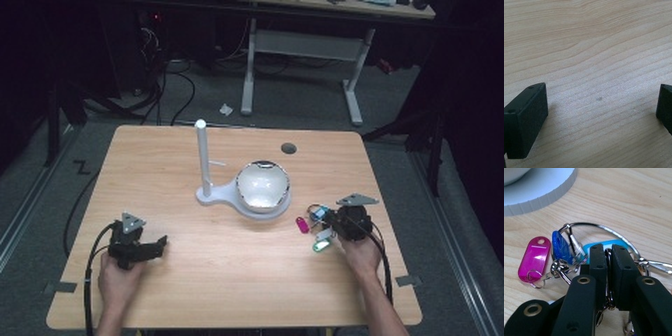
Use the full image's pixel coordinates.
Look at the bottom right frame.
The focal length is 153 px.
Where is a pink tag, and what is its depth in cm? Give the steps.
Position in the image: (534, 259)
Edges: (526, 282), (544, 237)
Size in the image = √((544 - 526)² + (282 - 237)²) = 48 px
Physical size ≈ 4.4 cm
Depth = focal length × physical size / size in the image = 153 × 4.4 / 48 = 14.0 cm
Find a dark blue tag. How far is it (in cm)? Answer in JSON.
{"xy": [560, 248], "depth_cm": 12.1}
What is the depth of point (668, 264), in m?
0.150
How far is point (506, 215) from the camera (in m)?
0.161
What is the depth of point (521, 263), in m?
0.132
